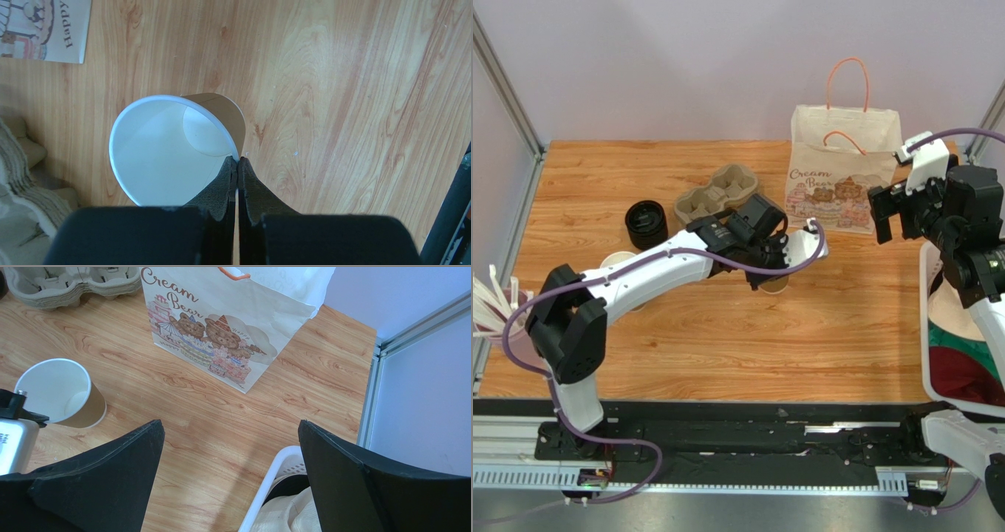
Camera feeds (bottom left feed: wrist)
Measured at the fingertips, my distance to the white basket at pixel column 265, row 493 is 227 millimetres.
